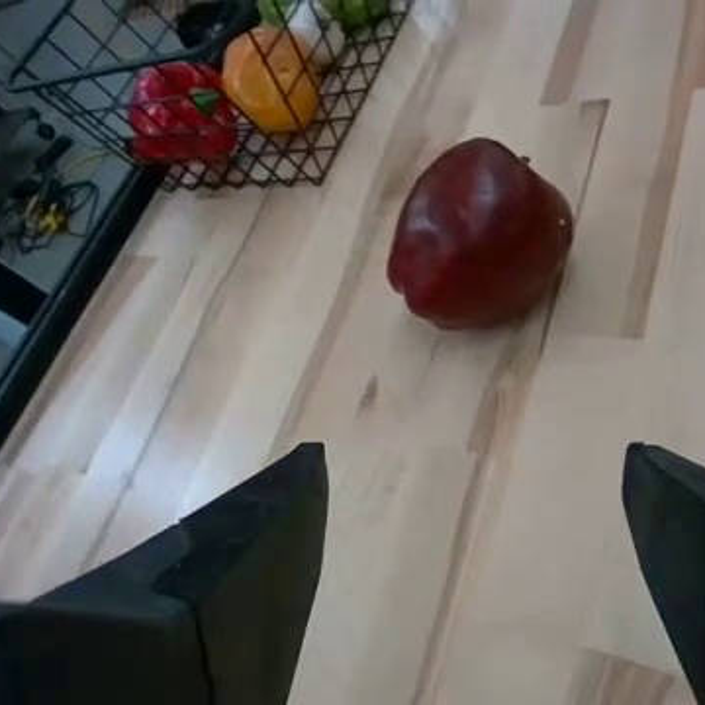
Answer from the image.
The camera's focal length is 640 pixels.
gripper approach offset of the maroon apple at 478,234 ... 0.169 m
